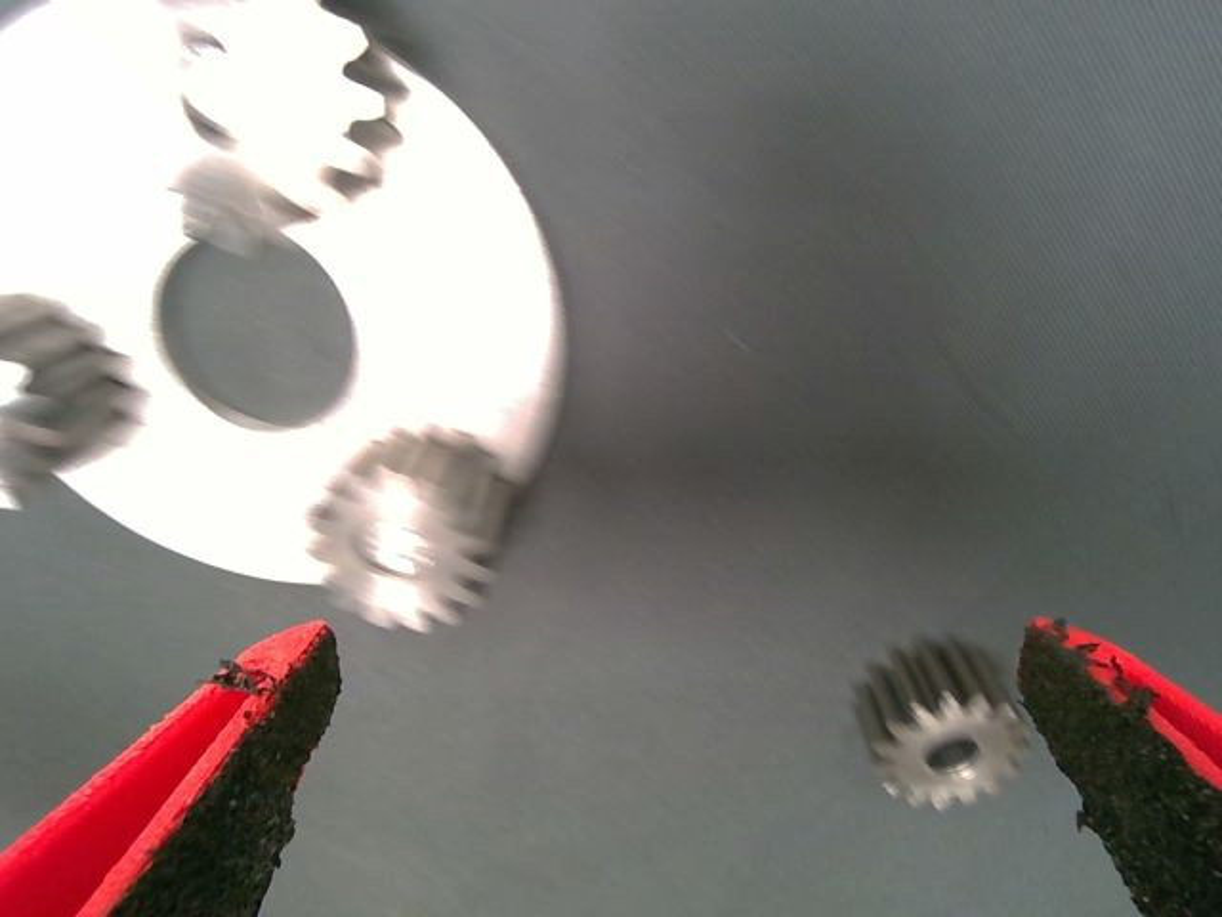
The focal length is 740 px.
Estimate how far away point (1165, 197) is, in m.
0.161
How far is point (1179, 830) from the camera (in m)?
0.071
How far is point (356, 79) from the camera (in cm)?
13.9
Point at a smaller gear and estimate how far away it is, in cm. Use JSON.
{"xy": [409, 524], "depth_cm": 16.2}
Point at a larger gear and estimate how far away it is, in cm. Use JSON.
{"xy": [73, 402], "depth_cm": 16.8}
